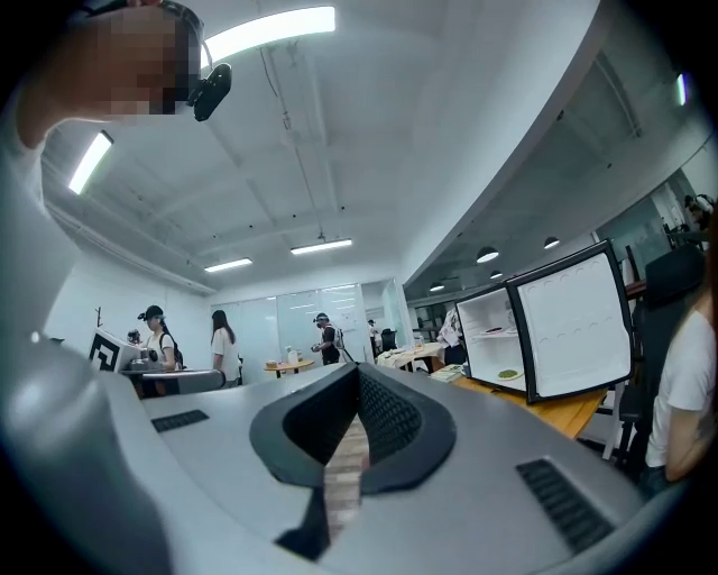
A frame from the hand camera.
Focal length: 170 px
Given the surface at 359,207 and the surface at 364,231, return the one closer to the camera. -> the surface at 359,207
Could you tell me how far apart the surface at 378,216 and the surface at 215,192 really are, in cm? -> 340cm
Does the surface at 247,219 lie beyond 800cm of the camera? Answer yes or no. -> no
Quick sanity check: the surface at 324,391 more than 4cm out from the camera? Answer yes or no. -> yes
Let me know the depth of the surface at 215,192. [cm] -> 236cm
